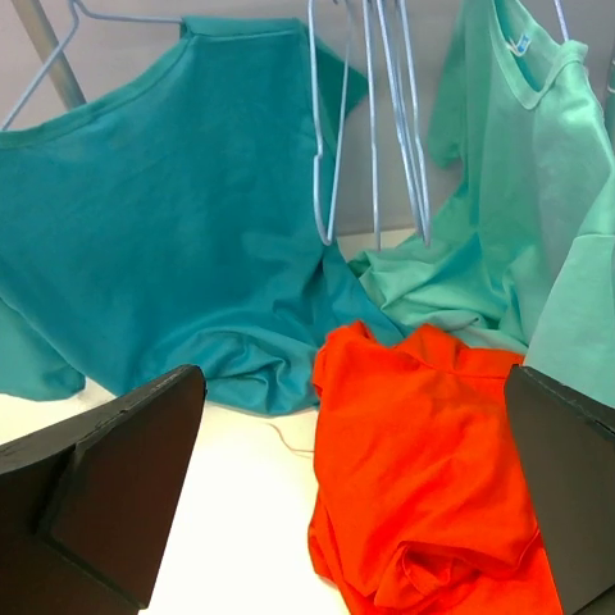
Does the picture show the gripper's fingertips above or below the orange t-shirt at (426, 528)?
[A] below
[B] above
B
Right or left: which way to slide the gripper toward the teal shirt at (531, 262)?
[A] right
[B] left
A
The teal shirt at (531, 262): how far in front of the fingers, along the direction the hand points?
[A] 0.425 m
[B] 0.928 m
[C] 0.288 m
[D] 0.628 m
C
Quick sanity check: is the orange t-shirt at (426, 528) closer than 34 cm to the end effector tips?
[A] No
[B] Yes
B
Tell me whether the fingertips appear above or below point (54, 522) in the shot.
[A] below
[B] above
B
